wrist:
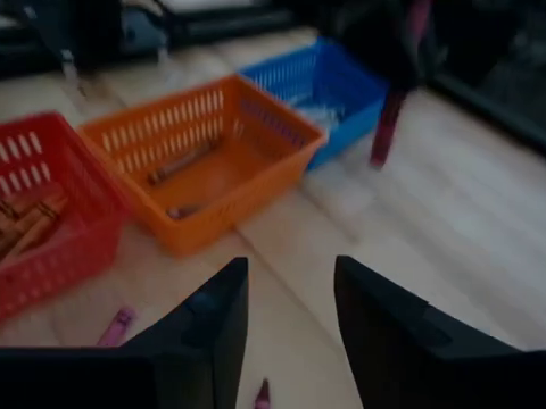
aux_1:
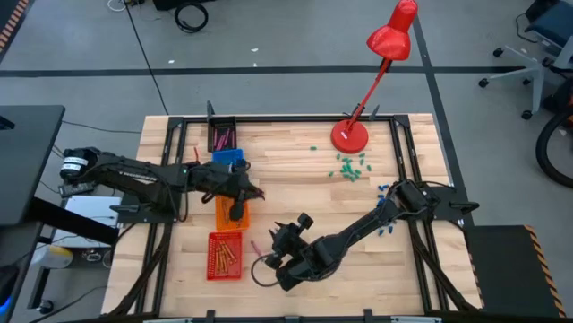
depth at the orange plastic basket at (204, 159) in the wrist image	0.328 meters
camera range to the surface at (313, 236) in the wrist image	0.296 meters
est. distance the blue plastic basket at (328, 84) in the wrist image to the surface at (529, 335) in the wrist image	0.311 meters
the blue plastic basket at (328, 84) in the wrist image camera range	0.435 meters
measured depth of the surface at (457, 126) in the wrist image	0.472 meters
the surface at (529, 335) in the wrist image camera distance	0.275 meters
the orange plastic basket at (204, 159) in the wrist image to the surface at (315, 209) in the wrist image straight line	0.108 meters
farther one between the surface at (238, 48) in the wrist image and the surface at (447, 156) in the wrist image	the surface at (238, 48) in the wrist image
